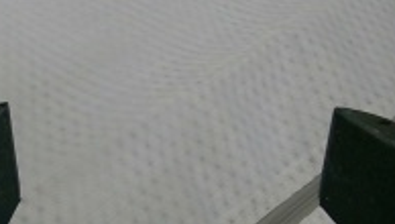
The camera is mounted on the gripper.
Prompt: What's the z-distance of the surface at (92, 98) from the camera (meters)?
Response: 0.202 meters

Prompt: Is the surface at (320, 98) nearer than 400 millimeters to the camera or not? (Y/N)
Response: Y

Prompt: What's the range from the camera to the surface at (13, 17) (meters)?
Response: 0.220 meters

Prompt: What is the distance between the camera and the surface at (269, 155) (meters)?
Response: 0.206 meters

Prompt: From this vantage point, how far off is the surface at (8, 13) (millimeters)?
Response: 222 millimeters

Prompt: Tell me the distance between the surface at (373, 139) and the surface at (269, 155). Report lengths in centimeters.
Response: 11.2 centimeters

